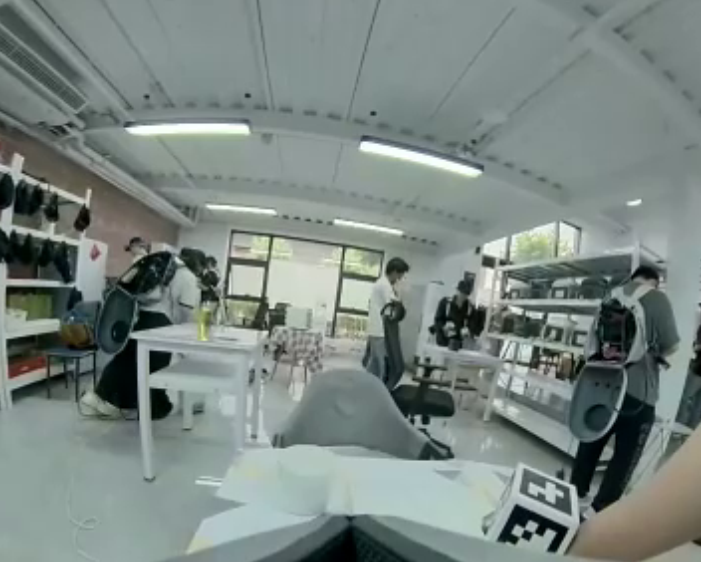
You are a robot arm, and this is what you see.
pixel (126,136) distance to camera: 330 cm.
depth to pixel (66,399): 189 cm.
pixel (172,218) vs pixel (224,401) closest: Pixel (224,401).
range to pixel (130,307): 191 cm.
